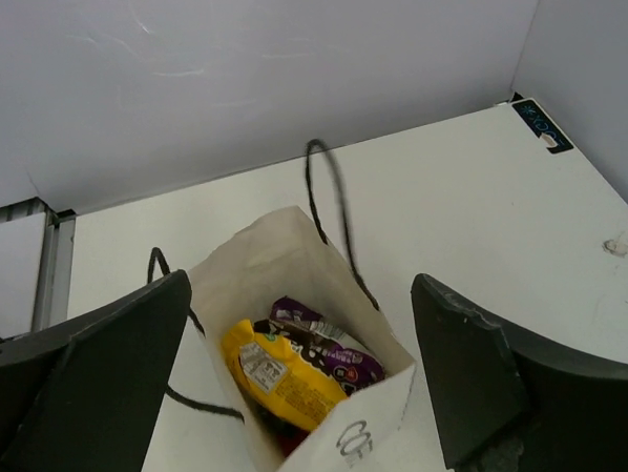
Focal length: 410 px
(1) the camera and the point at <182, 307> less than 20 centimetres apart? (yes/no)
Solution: yes
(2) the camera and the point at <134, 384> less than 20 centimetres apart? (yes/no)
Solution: yes
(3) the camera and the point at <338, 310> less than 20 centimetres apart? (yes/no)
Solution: no
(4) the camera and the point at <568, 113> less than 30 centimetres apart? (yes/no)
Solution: no
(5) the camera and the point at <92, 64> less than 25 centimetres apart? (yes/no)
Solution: no
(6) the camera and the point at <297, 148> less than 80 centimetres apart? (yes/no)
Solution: yes
